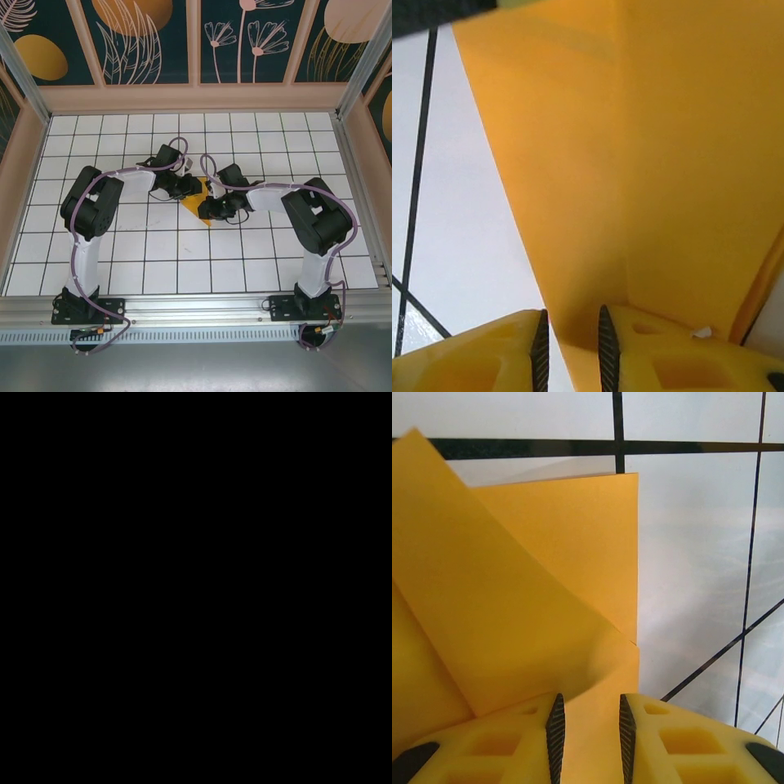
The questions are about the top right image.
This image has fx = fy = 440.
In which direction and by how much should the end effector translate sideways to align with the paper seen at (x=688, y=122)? 19 mm right, approximately.
